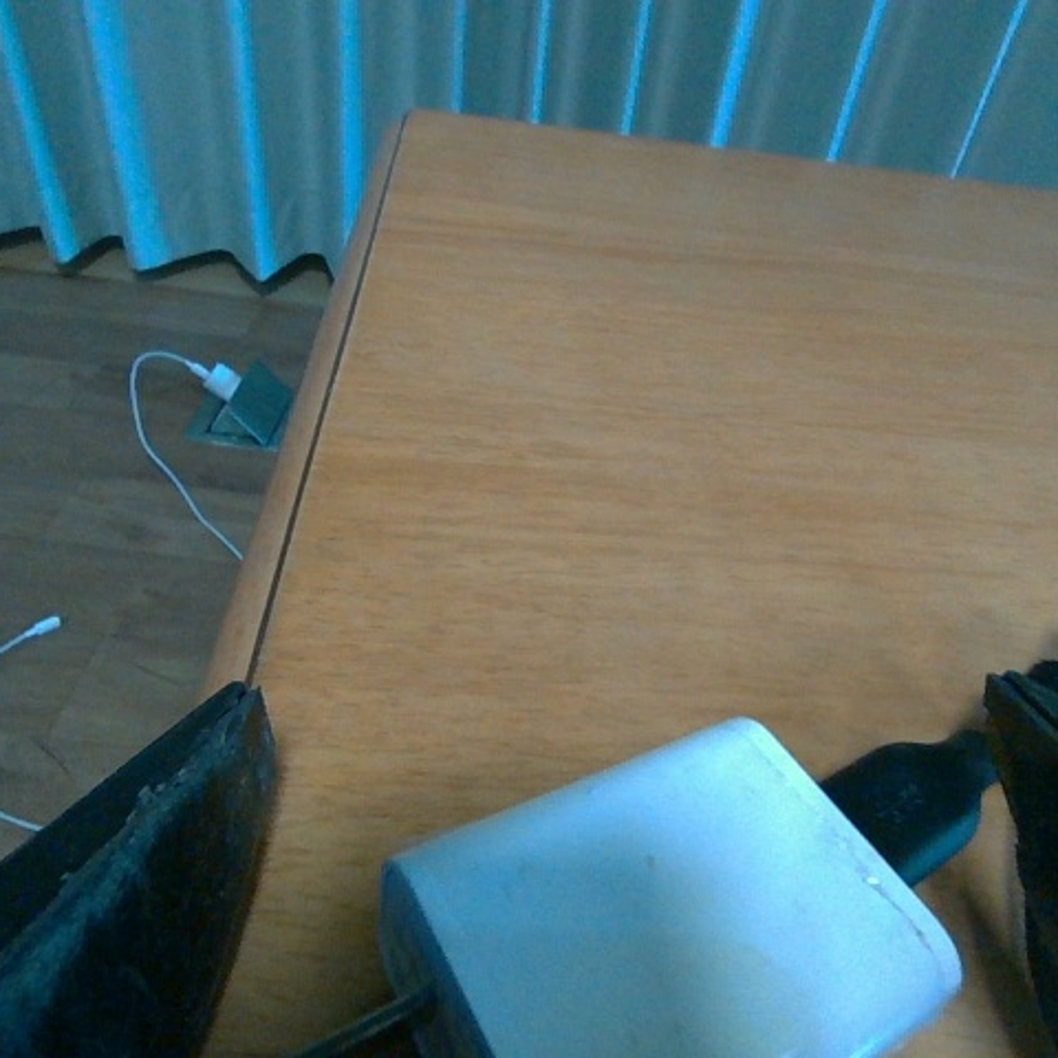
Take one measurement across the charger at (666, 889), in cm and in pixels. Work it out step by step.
Real span ~ 5.7 cm
Edge pixels: (382, 889), (909, 889)
Span in the image = 909 - 382 = 527 px
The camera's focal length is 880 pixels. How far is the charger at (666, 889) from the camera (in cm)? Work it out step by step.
Depth = focal length * real span / span in the image = 880 * 5.7 / 527 = 9.5 cm
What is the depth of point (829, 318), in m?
0.272
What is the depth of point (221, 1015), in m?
0.095
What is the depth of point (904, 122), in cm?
115.3
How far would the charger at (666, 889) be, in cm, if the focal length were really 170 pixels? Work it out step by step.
Depth = focal length * real span / span in the image = 170 * 5.7 / 527 = 1.8 cm
